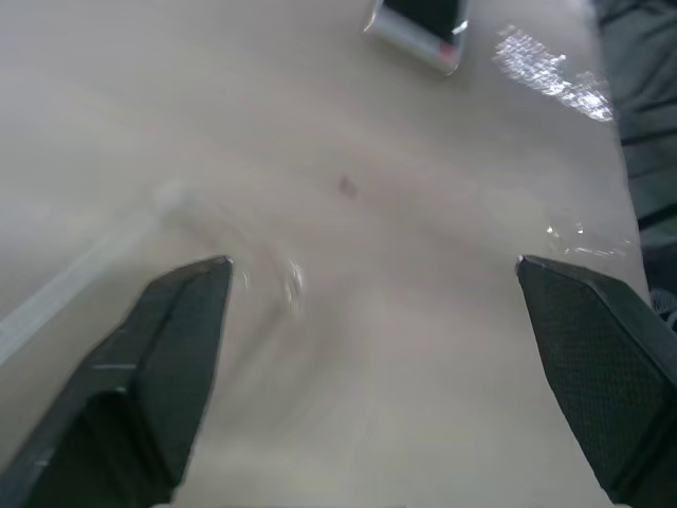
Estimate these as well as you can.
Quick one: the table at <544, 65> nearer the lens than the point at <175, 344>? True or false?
false
